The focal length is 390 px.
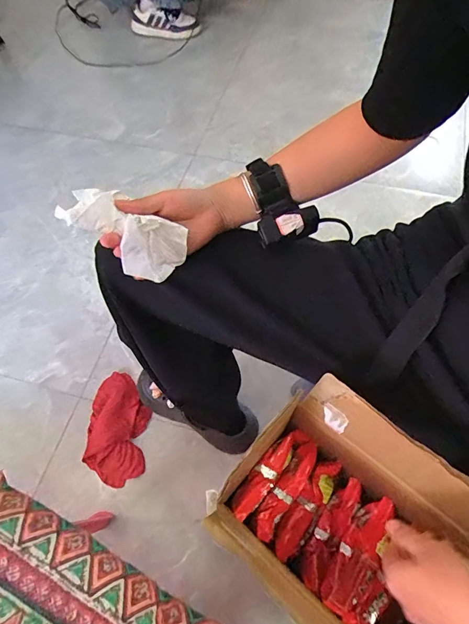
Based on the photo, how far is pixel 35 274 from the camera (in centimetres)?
103.9

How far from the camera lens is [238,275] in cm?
47.5

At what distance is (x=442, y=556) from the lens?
29.3 cm

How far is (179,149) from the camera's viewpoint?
4.053ft

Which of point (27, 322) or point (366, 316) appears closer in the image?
point (366, 316)

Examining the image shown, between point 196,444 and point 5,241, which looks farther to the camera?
point 5,241

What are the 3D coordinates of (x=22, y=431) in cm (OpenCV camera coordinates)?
(-47.0, 26.7, 85.8)

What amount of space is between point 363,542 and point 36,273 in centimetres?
97.6

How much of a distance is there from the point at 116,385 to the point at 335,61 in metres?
1.263

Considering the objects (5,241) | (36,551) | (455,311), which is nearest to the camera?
(36,551)

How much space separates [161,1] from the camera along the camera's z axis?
1.407 m

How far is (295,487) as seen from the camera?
0.515 metres

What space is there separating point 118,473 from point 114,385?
7.21 inches

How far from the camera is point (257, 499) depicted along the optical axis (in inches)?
19.43

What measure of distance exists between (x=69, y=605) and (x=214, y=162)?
1.141 meters

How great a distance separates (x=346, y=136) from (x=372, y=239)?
0.142 metres

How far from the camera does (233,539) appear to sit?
13.74 inches

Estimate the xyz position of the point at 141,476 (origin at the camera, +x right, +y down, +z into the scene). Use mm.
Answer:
(-191, 338, 790)

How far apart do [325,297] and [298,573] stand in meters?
0.347

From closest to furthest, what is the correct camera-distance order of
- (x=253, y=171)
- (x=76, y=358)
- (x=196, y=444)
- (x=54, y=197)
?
(x=253, y=171) → (x=196, y=444) → (x=76, y=358) → (x=54, y=197)

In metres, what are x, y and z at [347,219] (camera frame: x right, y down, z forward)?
(0.301, -0.245, 1.025)

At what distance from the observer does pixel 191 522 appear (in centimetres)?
74.1

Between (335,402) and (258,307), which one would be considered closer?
(335,402)
